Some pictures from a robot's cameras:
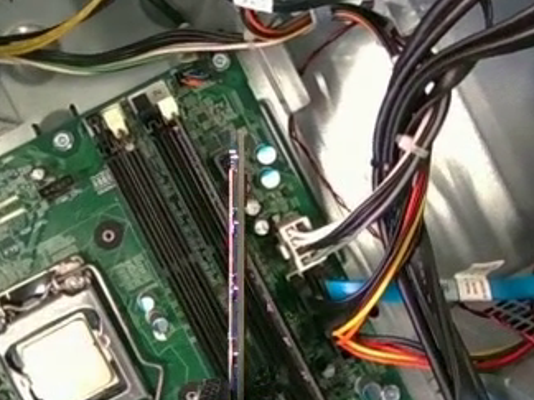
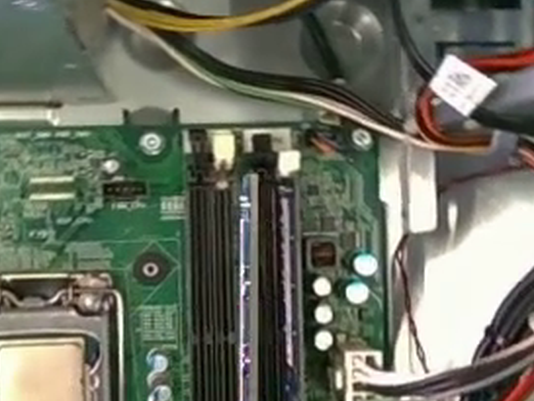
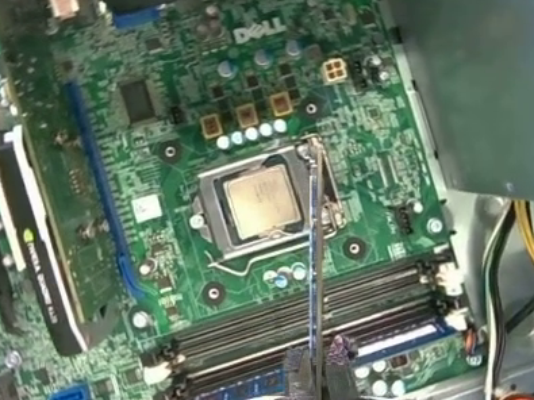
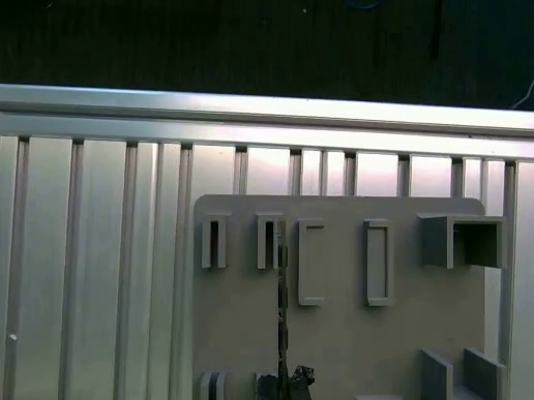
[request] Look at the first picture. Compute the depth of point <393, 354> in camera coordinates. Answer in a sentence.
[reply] The distance between the camera and point <393, 354> comes out to 10 inches.
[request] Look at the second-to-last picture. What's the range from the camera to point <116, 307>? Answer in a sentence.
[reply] Measured from the camera, point <116, 307> is 10 inches away.
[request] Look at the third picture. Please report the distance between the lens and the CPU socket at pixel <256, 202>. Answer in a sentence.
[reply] The z-distance from the camera to the CPU socket at pixel <256, 202> is 11 inches.
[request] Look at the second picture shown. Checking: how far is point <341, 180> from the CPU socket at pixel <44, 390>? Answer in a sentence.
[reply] Taking depth into account, point <341, 180> and the CPU socket at pixel <44, 390> are 5 inches apart.
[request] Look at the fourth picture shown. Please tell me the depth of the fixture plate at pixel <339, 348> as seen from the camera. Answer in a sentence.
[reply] The depth of the fixture plate at pixel <339, 348> is 11 inches.
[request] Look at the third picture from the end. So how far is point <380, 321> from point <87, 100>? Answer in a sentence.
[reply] The distance of point <380, 321> from point <87, 100> is about 5 inches.
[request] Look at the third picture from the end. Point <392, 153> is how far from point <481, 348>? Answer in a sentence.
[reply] The 3D distance between point <481, 348> and point <392, 153> comes to 3 inches.
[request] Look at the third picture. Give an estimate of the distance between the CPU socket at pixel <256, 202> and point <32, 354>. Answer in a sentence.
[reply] Point <32, 354> lies at a distance from the CPU socket at pixel <256, 202> of about 5 inches.
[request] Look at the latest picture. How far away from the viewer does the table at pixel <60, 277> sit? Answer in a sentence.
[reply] The distance between the lens and the table at pixel <60, 277> is 11 inches.
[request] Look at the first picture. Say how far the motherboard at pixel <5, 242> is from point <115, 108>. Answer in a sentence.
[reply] The distance separating the motherboard at pixel <5, 242> and point <115, 108> is roughly 3 inches.
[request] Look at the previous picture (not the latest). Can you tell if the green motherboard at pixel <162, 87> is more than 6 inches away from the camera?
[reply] yes
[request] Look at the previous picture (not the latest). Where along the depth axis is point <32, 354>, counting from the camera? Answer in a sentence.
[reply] The distance between the lens and point <32, 354> is 11 inches.
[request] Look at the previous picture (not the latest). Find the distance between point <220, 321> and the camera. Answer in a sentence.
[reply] The estimated depth of point <220, 321> from the camera is 11 inches.
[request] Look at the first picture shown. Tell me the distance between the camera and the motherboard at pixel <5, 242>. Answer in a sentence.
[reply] The motherboard at pixel <5, 242> sits 10 inches from the camera.
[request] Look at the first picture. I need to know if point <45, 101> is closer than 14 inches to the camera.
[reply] yes
